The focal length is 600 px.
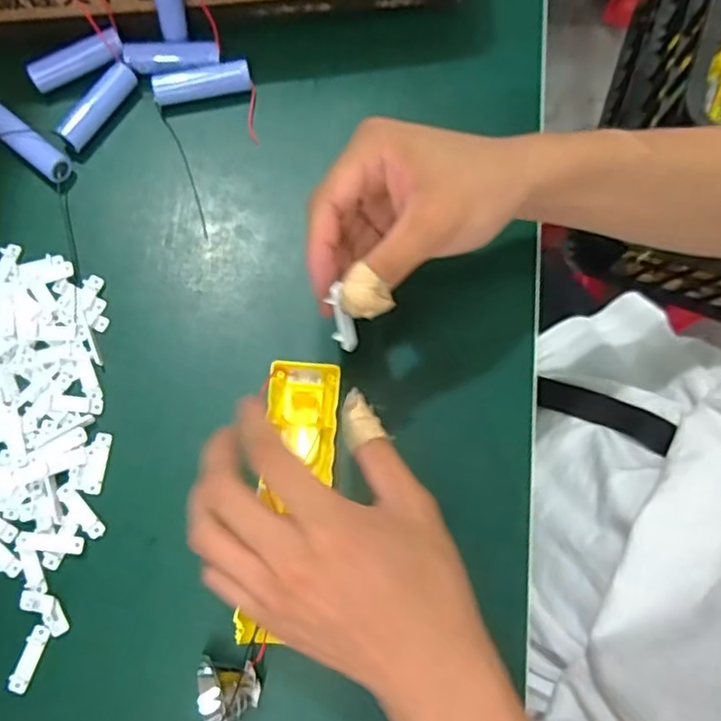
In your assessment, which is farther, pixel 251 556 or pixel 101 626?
pixel 101 626

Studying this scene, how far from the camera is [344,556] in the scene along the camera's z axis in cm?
23.4

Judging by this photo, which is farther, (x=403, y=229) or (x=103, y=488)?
(x=103, y=488)

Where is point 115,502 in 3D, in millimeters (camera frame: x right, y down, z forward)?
(-149, 87, 353)

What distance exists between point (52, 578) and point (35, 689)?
6.2 cm

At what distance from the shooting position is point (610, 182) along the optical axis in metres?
0.342

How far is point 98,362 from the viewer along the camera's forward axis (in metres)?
0.374

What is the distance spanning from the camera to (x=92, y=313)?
1.250 ft

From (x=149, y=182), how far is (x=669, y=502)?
40.3 centimetres

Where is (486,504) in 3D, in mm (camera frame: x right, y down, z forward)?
(74, 86, 354)

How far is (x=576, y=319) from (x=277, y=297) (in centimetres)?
29.1

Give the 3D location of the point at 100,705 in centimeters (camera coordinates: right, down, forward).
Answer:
(-14.8, 19.6, 31.9)

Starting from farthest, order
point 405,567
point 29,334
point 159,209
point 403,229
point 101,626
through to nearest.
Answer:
point 159,209 → point 29,334 → point 101,626 → point 403,229 → point 405,567

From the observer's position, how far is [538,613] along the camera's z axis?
425 mm

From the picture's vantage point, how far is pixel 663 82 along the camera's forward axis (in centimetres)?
59.5

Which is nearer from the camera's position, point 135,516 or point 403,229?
point 403,229

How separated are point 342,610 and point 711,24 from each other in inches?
21.92

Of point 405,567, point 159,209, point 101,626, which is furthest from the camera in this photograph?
point 159,209

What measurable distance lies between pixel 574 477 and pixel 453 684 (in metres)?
0.256

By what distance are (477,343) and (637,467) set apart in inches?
6.01

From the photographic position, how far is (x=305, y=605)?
0.240m

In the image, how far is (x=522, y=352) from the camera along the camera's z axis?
40.0cm

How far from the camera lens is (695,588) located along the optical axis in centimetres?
36.0
